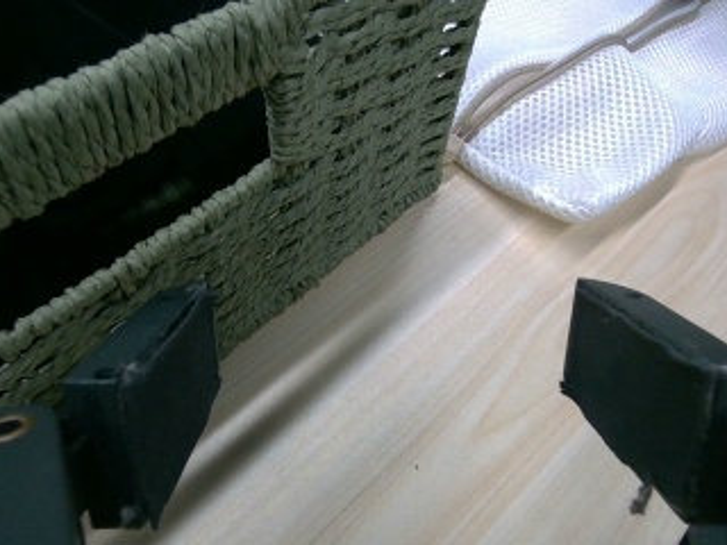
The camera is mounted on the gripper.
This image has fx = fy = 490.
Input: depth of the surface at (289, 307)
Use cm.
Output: About 19.4cm
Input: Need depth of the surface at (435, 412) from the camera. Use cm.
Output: About 17.7cm
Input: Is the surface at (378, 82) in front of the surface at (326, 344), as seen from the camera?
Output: Yes
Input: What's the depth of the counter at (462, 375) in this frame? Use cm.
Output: About 18.5cm
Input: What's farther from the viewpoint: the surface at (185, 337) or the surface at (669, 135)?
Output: The surface at (669, 135)
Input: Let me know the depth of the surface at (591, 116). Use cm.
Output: About 24.2cm
